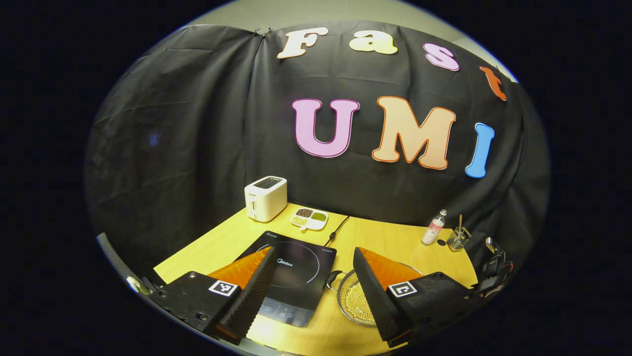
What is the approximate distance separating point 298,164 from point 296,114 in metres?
0.25

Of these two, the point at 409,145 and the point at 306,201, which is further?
the point at 306,201

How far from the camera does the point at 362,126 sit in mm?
546

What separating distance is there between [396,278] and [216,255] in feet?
1.83

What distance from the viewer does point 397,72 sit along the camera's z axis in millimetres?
407

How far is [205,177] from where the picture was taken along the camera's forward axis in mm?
672

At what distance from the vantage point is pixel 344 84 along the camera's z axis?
504 mm

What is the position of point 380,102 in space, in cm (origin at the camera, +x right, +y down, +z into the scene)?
(23.8, -33.6, 48.7)

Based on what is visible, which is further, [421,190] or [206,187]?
[206,187]

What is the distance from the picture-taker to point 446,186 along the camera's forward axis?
1.681 feet

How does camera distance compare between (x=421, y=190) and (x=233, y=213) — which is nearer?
(x=421, y=190)

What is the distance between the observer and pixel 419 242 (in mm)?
519

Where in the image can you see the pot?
[358, 296]

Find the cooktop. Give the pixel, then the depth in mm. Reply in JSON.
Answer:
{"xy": [296, 269], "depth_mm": 361}

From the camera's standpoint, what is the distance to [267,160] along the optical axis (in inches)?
29.49

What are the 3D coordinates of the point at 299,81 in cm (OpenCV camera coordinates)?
(-7.3, -50.4, 56.3)

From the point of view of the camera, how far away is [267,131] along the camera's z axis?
69.9 centimetres

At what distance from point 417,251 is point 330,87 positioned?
2.674ft

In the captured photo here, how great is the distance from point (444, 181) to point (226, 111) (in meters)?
1.10
